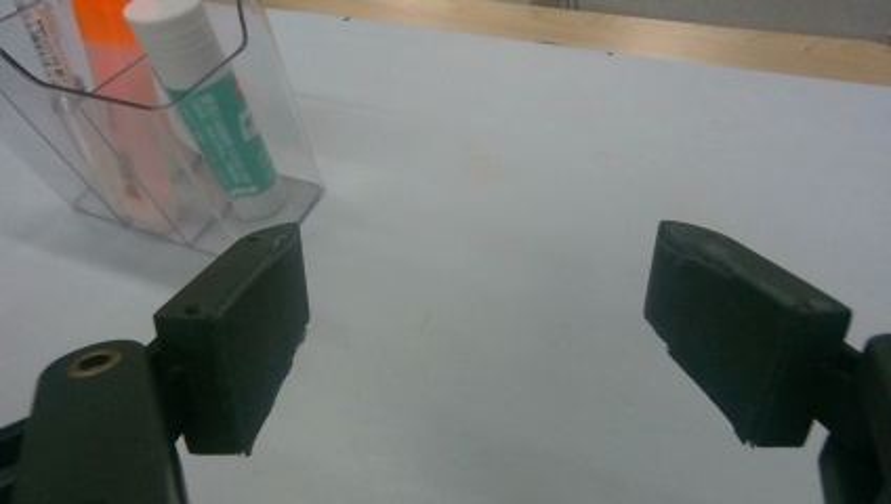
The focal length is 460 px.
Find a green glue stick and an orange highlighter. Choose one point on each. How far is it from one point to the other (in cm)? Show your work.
Green glue stick: pixel (171, 26), depth: about 15.4 cm
Orange highlighter: pixel (139, 139), depth: about 15.6 cm
Difference across the image: about 4.0 cm
Depth difference = 15.6 - 15.4 = 0.2 cm
Straight-line distance = sqrt(difference across the image^2 + depth difference^2) = sqrt(4.0^2 + 0.2^2) = 4.0 cm
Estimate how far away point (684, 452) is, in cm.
15.5
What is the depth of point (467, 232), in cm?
22.0
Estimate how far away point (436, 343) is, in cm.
18.4
